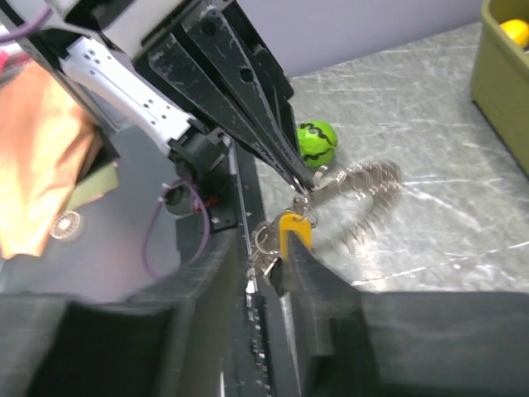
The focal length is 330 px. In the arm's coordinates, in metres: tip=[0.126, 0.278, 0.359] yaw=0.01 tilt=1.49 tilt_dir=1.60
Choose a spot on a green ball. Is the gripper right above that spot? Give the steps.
Green ball: pixel (316, 136)
Spot straight below the gripper: (326, 359)
Offset right in the image: about 0.020 m (as if seen from straight overhead; perspective puts the point's pixel left of the landing spot)
Offset up in the image: about 0.326 m
Image right, in the arm's axes = (cos(yaw), sin(yaw)) = (cos(0.01), sin(0.01)) = (1.000, 0.010)
Image up, in the arm's axes = (-sin(yaw), cos(yaw)) = (-0.010, 1.000)
Move = offset right * image right + offset up * image up = 0.020 * (1.000, 0.010) + 0.326 * (-0.010, 1.000) = (0.017, 0.326) m
Target = tip + move = (0.126, 0.278) + (0.017, 0.326) = (0.143, 0.604) m
Distance to move = sqrt(0.017^2 + 0.326^2) = 0.326 m
Lined up (within 0.02 m)? 0.326 >= 0.02, so no
